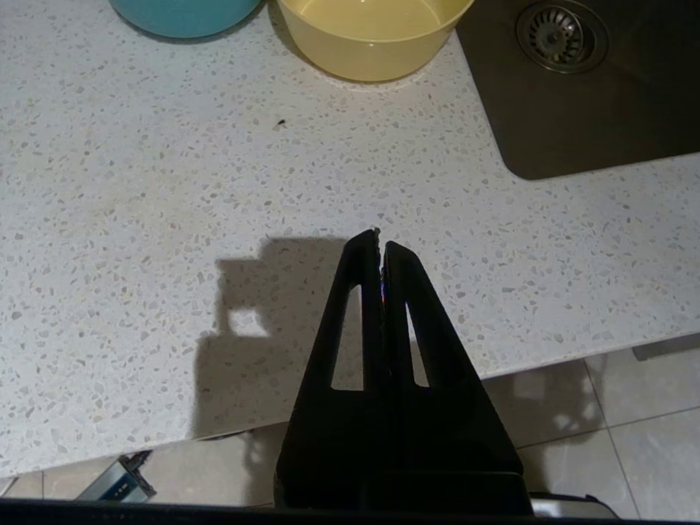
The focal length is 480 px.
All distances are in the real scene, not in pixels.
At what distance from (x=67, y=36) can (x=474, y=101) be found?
251mm

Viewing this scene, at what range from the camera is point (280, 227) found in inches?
9.97

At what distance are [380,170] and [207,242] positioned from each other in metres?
0.104

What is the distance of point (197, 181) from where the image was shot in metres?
0.258

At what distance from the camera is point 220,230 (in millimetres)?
250

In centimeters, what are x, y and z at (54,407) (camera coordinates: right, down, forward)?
(-13.9, 6.8, 21.5)

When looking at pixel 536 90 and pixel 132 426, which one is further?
pixel 536 90

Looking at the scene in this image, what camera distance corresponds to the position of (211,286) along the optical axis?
0.240 meters

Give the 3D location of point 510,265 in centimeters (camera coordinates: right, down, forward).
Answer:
(8.4, 0.1, 25.4)

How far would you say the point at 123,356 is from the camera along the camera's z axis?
0.225 meters

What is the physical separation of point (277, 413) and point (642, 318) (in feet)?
0.638

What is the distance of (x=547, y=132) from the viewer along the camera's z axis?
28.4cm

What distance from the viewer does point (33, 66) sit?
272 millimetres

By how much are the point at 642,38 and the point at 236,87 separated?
0.864ft

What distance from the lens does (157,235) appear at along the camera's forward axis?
24.6 centimetres

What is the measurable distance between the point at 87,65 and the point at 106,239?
0.374 ft

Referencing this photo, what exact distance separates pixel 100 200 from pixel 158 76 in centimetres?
8.5

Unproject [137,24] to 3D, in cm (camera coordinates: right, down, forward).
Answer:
(-12.6, -14.1, 27.4)

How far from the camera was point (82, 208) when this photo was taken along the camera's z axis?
24.7 centimetres
